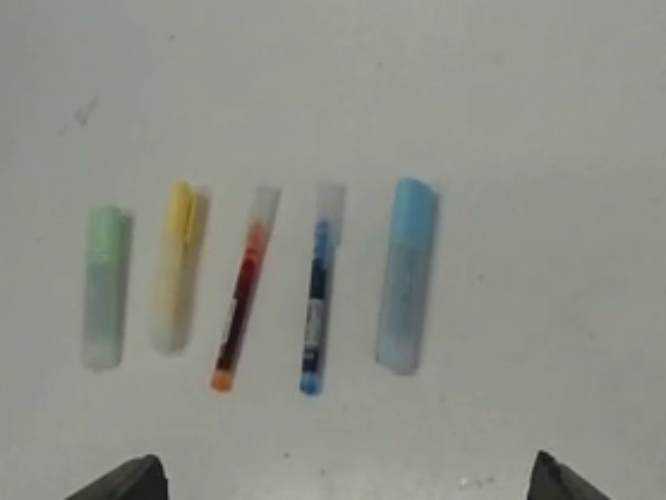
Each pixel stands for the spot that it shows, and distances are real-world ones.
The spot at pixel (197, 197) lies at a distance from the spot at pixel (509, 484) of about 30.4 centimeters.
The distance from the camera to the spot at pixel (516, 123) is 58.1 centimeters.
The spot at pixel (338, 226) has a depth from the camera of 60.2 centimeters.
The camera is separated from the spot at pixel (470, 467) by 49.2 centimeters.
Depth comparison of the spot at pixel (195, 305) and the spot at pixel (509, 484): the farther is the spot at pixel (195, 305).
